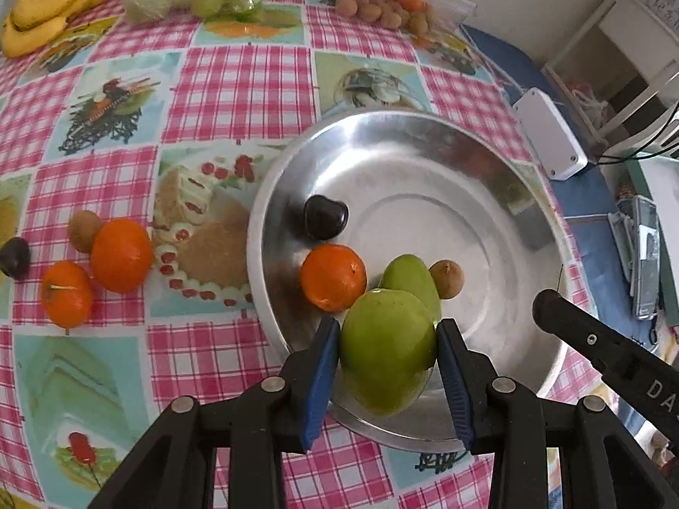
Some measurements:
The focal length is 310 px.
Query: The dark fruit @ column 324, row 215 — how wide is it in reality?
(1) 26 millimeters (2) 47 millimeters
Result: 1
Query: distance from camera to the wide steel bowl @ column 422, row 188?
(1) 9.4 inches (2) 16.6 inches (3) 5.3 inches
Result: 1
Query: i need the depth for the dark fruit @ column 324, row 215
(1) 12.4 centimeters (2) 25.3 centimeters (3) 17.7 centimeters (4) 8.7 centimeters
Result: 3
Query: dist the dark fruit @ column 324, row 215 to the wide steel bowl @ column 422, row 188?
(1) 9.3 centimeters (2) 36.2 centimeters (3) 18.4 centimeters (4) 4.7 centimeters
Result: 1
